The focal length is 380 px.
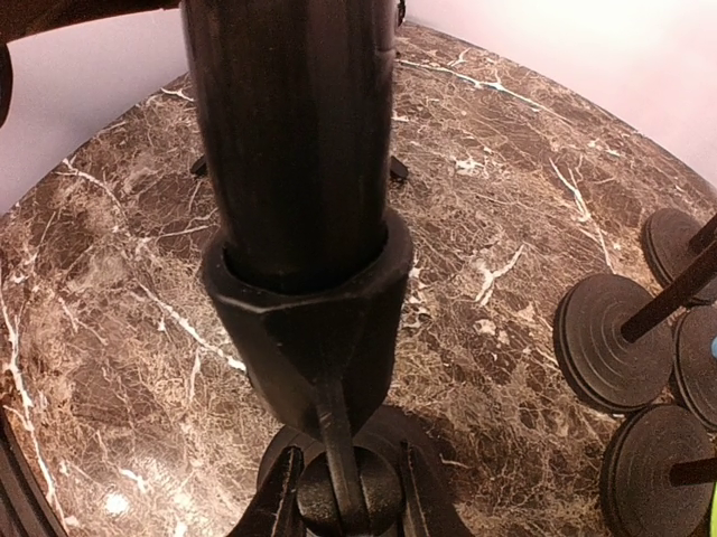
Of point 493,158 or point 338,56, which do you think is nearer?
point 338,56

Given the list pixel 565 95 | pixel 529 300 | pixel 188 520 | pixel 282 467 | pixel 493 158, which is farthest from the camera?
pixel 565 95

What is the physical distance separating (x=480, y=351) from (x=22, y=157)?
0.56m

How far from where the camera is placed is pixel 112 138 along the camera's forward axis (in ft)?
1.29

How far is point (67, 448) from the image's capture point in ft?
0.70

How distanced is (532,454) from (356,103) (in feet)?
0.81

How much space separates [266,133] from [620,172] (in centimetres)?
42.9

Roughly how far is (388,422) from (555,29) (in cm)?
51.1

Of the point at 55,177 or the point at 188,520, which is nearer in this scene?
the point at 188,520

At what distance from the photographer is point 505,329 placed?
25.7 cm

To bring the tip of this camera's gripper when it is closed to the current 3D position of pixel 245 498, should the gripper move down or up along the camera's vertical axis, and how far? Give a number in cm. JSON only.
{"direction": "down", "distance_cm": 9.1}

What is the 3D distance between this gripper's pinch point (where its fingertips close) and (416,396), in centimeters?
15.3

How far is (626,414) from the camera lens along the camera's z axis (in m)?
0.22

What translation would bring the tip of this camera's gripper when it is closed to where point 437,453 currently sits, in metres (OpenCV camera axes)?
(0.055, 0.063, 0.123)

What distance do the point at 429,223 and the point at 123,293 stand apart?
260 mm

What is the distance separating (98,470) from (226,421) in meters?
0.11

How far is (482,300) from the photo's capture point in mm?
270

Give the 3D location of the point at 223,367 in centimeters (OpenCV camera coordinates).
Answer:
(-8.6, 6.8, 25.0)

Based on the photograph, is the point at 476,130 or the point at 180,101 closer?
the point at 476,130

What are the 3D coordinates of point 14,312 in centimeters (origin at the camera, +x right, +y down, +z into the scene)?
(-32.5, 4.2, 27.4)

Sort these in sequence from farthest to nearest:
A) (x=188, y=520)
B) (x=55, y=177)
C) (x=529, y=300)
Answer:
(x=55, y=177) > (x=529, y=300) > (x=188, y=520)

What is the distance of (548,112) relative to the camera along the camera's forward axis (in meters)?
0.39

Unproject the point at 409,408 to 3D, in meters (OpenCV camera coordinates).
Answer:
(0.039, 0.089, 0.233)

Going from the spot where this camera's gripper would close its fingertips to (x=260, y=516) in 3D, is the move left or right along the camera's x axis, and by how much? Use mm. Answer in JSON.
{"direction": "left", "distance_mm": 17}

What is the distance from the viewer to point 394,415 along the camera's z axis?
0.23m

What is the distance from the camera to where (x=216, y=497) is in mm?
205

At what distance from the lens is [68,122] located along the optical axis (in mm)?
389
